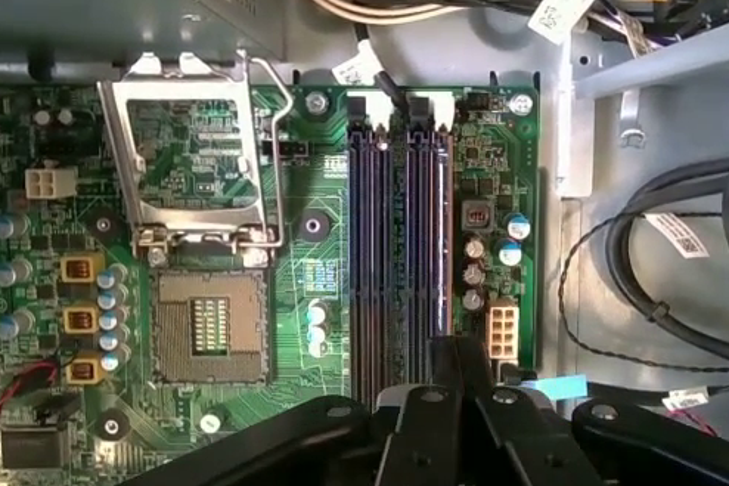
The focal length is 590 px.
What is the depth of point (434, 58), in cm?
21.4
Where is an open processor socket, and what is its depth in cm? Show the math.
Location: (207, 324)
Opposite edges: (154, 327), (267, 327)
Apparent span = 267 - 154 = 113 px
True span ≈ 4.1 cm
Depth = focal length × true span / apparent span = 590 × 4.1 / 113 = 21.4 cm
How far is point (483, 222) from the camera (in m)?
0.202
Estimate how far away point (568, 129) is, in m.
0.214
